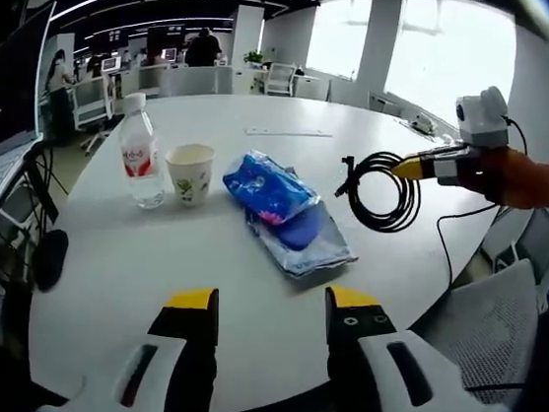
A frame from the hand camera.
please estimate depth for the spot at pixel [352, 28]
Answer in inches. 97.8 in
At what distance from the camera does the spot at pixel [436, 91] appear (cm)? 167.9 cm
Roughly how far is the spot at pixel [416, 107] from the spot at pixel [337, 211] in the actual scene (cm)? 267.7 cm
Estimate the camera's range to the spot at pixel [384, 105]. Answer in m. 2.039 m
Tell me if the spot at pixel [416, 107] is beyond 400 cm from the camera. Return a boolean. false
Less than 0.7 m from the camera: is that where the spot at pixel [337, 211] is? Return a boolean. true
